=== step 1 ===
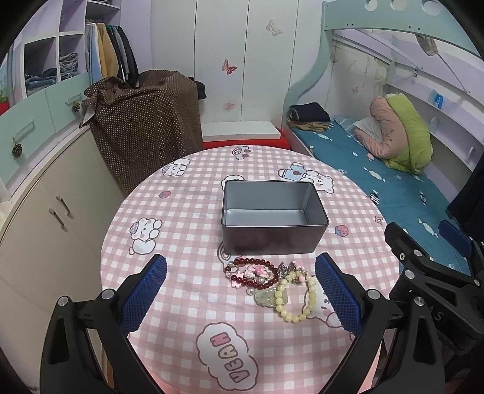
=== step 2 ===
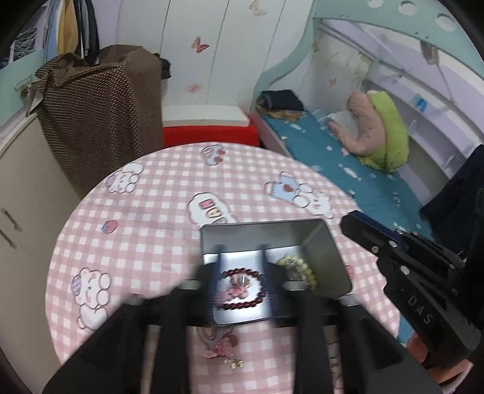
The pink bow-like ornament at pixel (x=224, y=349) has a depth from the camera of 15.1cm.
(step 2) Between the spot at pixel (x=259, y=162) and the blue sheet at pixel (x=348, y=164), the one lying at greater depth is the blue sheet at pixel (x=348, y=164).
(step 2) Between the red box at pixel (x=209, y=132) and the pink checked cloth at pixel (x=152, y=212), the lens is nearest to the pink checked cloth.
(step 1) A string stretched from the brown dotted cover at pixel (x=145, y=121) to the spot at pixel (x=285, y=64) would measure 123.8cm.
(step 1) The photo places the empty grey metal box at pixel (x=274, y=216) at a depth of 33.3cm.
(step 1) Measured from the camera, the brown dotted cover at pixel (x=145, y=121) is 73.0cm away.
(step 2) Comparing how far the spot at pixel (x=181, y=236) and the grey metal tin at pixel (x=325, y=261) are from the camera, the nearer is the grey metal tin at pixel (x=325, y=261).
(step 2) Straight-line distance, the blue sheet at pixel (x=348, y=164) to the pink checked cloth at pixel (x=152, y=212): 123.3cm.
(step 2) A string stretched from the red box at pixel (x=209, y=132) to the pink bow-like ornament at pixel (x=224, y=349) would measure 122.4cm.
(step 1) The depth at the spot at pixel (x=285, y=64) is 123.6cm.
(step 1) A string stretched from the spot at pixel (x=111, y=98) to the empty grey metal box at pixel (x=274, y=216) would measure 95.1cm.
